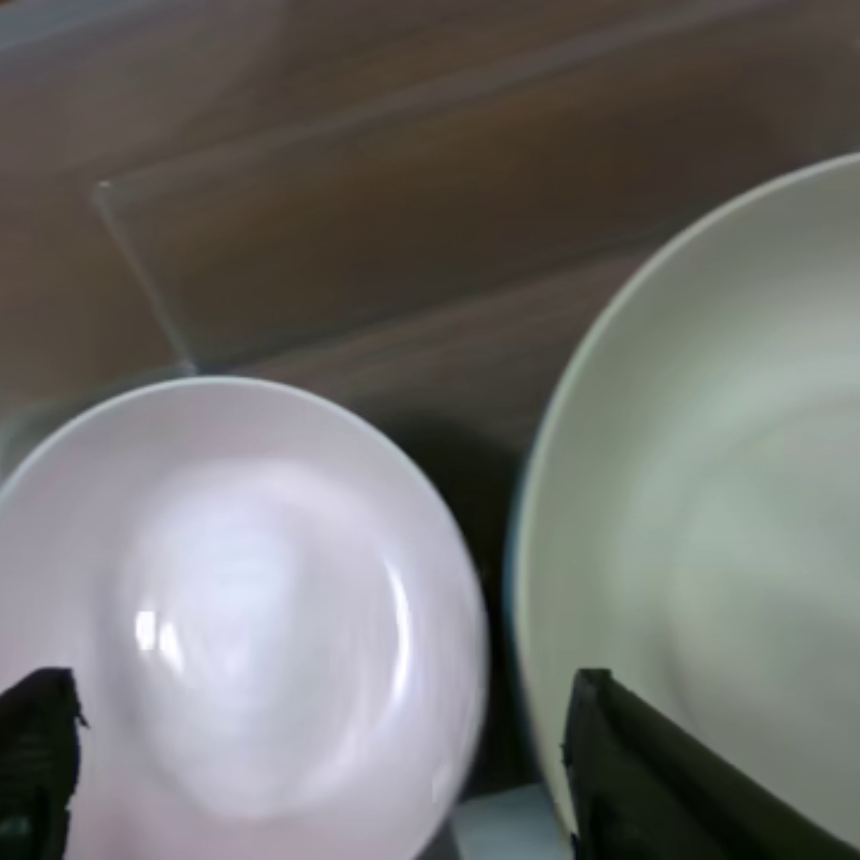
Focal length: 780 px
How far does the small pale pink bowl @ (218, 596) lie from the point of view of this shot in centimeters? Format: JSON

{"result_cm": 20.9}

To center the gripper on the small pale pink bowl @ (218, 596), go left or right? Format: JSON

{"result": "left"}

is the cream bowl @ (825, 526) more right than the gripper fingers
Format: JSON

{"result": true}

